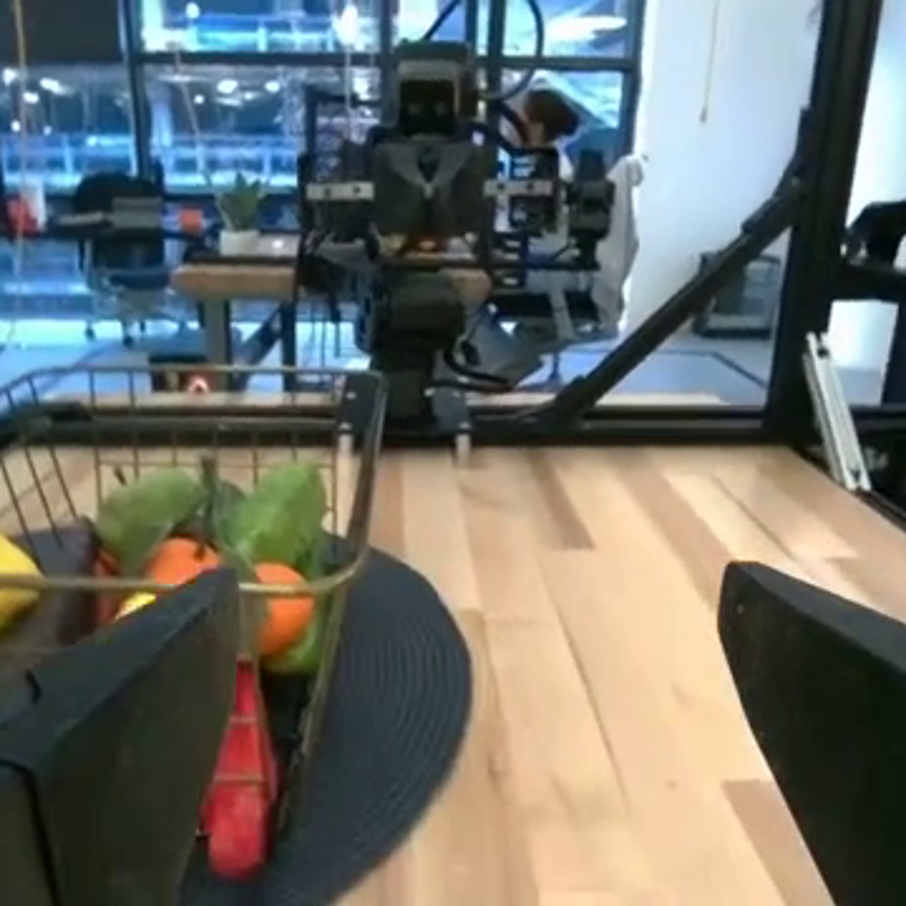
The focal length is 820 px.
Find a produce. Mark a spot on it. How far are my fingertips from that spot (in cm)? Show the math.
Where the fingertips would meet: pixel (481, 604), depth ≈ 11.0 cm
Produce: pixel (154, 502), depth ≈ 42.1 cm
Ahead = object depth - fingertip depth = 42.1 - 11.0 = 31.1 cm
Right of the fingertips ≈ -14.0 cm
Down from the fingertips ≈ 0.2 cm
Distance = √(ahead² + right² + down²) = √(31.1² + (-14.0)² + 0.2²) = 34.1 cm
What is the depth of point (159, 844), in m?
0.080
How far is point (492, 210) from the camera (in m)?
0.584
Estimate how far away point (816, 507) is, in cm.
63.6
